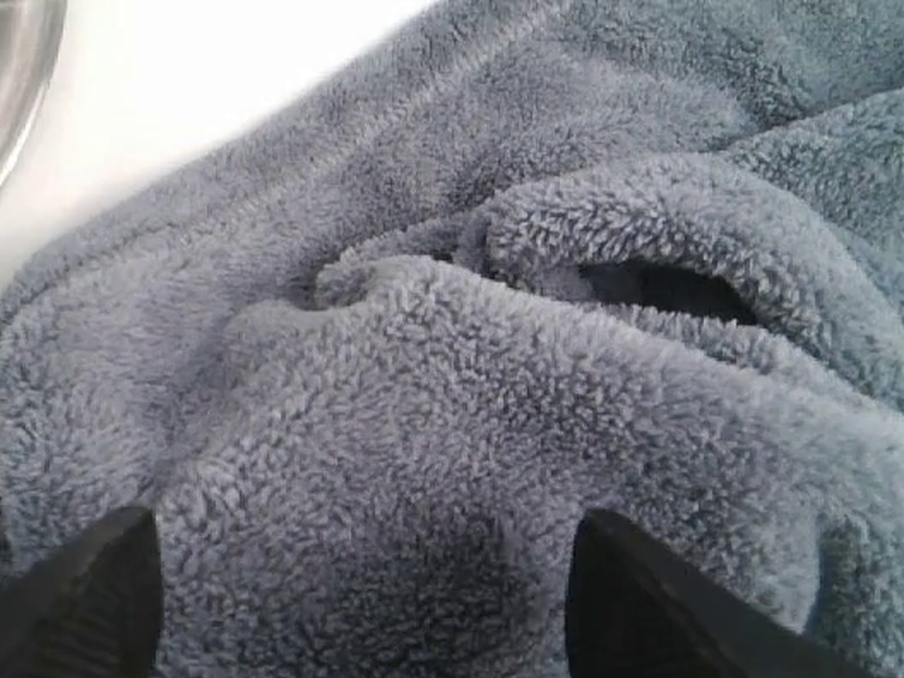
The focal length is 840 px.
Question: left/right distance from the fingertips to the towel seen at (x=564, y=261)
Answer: right: 4.3 centimeters

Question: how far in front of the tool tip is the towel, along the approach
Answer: 7.2 centimeters

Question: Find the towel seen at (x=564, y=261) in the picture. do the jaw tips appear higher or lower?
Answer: lower

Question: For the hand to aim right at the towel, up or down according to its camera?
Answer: up

